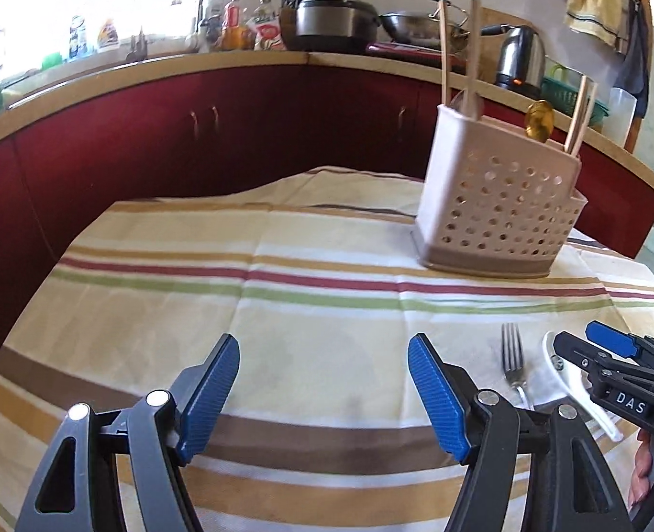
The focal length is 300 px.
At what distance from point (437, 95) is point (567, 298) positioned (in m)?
0.574

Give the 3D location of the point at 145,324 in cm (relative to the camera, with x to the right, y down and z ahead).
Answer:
(-14.0, 4.5, 19.3)

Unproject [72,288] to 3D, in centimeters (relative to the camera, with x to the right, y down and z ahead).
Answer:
(-24.8, 2.2, 20.6)

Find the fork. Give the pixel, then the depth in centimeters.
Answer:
(513, 358), 19.2 centimeters

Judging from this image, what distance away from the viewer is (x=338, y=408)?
16.3 cm

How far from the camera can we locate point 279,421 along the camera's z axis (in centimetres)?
15.4

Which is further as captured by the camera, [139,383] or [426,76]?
[426,76]

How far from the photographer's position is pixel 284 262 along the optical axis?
0.854 ft

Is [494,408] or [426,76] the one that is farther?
[426,76]

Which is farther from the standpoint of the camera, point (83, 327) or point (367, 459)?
point (83, 327)

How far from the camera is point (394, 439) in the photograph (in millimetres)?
149

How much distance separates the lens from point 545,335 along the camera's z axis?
20.7 cm

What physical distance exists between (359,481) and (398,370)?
80 mm

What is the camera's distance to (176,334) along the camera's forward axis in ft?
0.626

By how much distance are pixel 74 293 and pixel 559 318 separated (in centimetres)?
47.8

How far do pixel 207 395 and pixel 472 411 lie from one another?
81 mm

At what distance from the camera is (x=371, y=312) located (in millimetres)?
224

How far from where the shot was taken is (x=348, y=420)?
15.8cm
